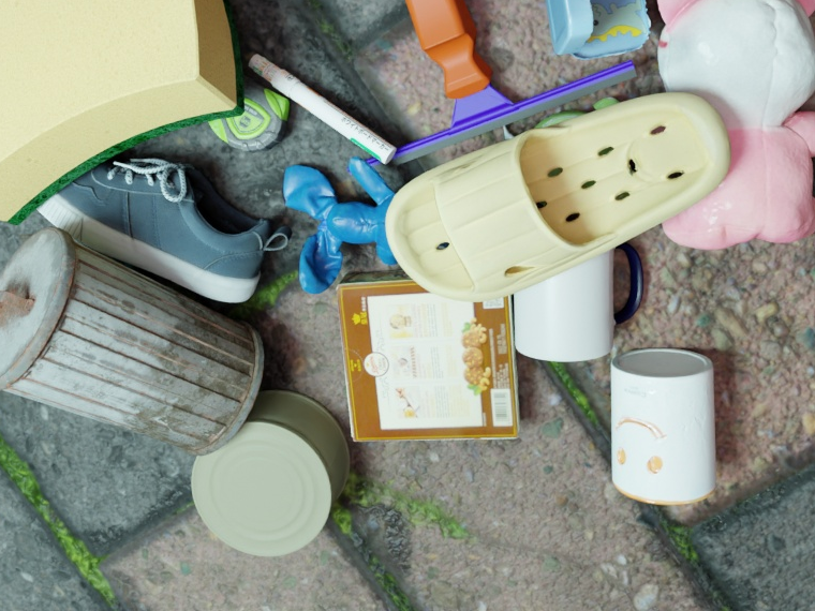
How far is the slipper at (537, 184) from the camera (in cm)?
70.9
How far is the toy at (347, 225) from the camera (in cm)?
81.1
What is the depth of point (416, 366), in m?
0.822
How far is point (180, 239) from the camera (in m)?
0.790
